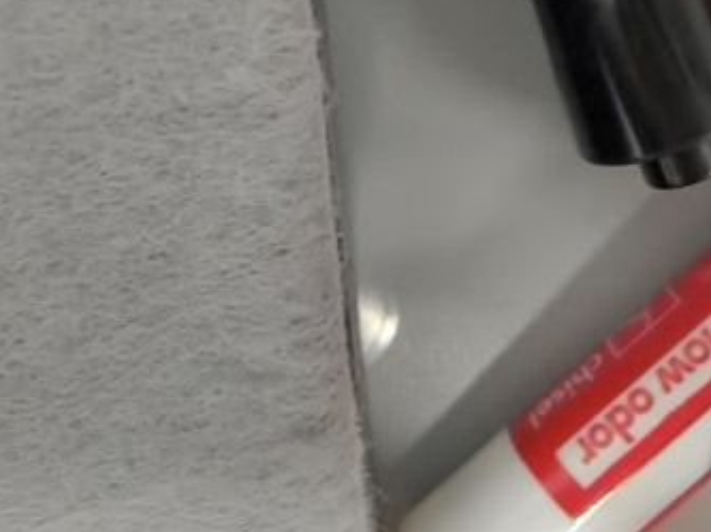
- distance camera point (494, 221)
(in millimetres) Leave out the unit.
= 123
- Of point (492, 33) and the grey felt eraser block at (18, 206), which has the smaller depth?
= grey felt eraser block at (18, 206)
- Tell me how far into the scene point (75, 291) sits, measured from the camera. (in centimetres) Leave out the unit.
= 9.3
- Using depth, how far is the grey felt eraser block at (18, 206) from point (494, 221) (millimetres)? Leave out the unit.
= 55
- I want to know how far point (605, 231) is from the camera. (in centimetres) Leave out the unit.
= 12.4
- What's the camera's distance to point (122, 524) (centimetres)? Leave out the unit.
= 10.1
